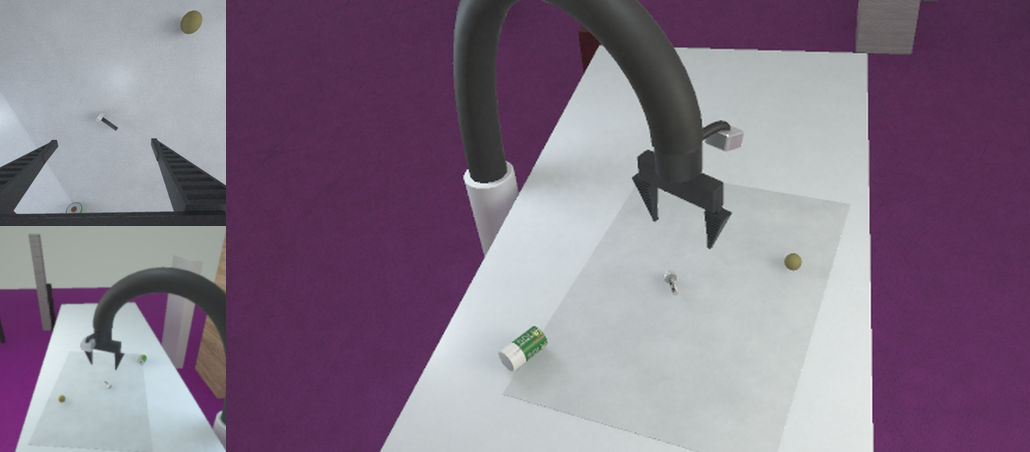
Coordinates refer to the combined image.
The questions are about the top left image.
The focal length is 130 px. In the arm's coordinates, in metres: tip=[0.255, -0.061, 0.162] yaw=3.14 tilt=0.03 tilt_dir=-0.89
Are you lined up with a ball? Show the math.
Ball: at (191, 22)
Spot straight below the gripper: (112, 111)
Error right in the picture ≈ 0.104 m
Error up in the picture ≈ 0.122 m
Picture right, in the arm's axes = (cos(yaw), sin(yaw)) = (cos(3.14), sin(3.14)) = (-1.000, 0.002)
Picture up, in the arm's axes = (-sin(yaw), cos(yaw)) = (-0.002, -1.000)
Move = error right × picture right + error up × picture up = 0.104 × (-1.000, 0.002) + 0.122 × (-0.002, -1.000) = (-0.104, -0.122) m
Goal = tip + move = (0.255, -0.061) + (-0.104, -0.122) = (0.151, -0.183) m
Distance to move = √((-0.104)² + (-0.122)²) = 0.160 m
Lined up (within 0.02 m)? 0.160 ≥ 0.02, so no
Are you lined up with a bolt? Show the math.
Bolt: at (105, 121)
Spot straight below the gripper: (112, 111)
Error right in the picture ≈ -0.011 m
Error up in the picture ≈ -0.013 m
Picture right, in the arm's axes = (cos(yaw), sin(yaw)) = (cos(3.14), sin(3.14)) = (-1.000, 0.002)
Picture up, in the arm's axes = (-sin(yaw), cos(yaw)) = (-0.002, -1.000)
Move = error right × picture right + error up × picture up = -0.011 × (-1.000, 0.002) + (-0.013) × (-0.002, -1.000) = (0.011, 0.013) m
Goal = tip + move = (0.255, -0.061) + (0.011, 0.013) = (0.266, -0.048) m
Distance to move = √(0.011² + 0.013²) = 0.017 m
Lined up (within 0.02 m)? 0.017 < 0.02, so yes
